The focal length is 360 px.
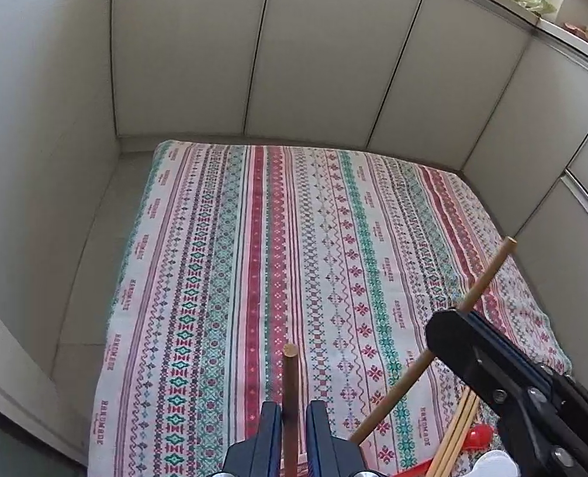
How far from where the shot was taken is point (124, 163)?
3.431 ft

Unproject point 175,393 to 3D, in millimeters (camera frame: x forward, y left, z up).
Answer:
(287, 108, -135)

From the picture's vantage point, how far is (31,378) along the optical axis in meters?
0.29

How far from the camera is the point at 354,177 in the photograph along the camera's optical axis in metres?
0.60

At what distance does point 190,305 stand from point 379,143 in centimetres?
98.2

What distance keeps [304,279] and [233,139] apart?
2.618ft

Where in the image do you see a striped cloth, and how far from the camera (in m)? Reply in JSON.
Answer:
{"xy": [235, 272], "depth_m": 0.408}

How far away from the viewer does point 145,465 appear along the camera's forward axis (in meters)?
0.23

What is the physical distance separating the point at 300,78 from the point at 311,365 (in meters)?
0.88

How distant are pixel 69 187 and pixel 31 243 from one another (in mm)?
212

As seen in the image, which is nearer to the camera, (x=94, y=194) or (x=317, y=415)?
(x=317, y=415)

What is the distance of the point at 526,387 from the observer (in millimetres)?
93

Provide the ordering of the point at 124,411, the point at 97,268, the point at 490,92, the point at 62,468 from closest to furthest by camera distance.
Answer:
the point at 124,411
the point at 62,468
the point at 97,268
the point at 490,92

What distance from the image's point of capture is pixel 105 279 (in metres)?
0.75

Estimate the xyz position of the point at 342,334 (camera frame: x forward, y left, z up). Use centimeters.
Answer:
(37.8, -5.3, -10.4)

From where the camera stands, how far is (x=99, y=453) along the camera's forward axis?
0.23 metres

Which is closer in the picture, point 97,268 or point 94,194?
point 97,268

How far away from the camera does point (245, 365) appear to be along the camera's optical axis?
0.32 m
